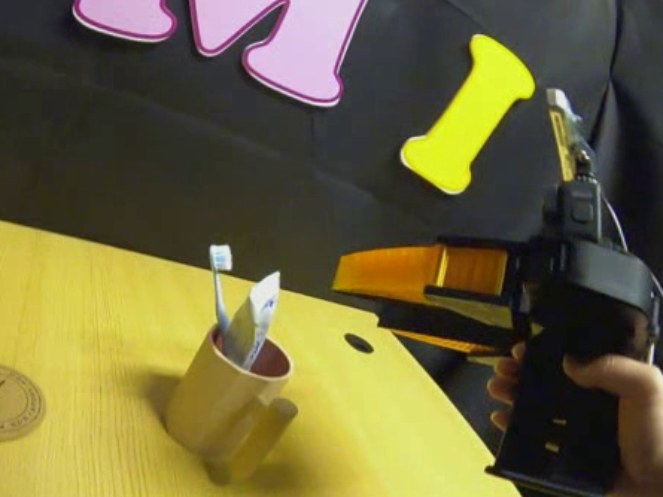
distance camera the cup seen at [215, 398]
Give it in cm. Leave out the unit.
33.5
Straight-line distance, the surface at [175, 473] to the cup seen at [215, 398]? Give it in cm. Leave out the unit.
7.3
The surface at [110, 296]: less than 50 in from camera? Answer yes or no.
yes
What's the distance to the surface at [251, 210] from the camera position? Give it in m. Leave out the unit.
0.672
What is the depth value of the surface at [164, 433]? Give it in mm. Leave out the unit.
340
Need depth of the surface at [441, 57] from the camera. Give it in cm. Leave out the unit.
67.6
